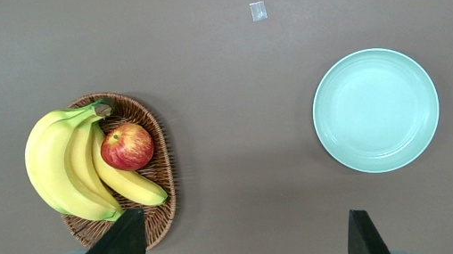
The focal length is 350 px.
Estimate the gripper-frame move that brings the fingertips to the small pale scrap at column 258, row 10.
9 mm left, 152 mm up, 422 mm forward
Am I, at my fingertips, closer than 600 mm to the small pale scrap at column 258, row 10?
yes
